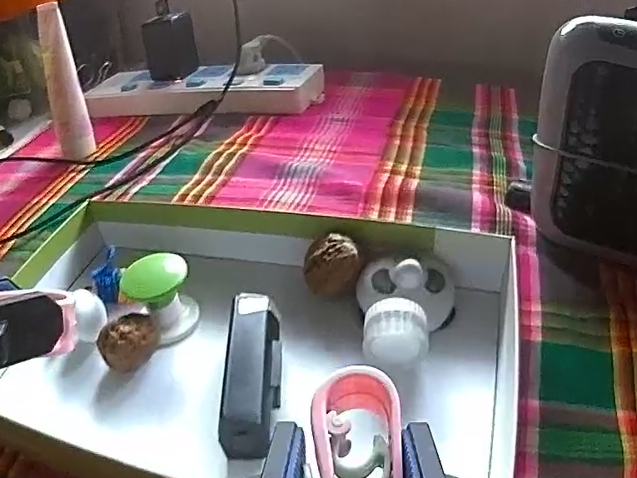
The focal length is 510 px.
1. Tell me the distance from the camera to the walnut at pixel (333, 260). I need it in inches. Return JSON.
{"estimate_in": 9.1}
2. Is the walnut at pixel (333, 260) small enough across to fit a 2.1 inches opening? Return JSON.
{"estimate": true}
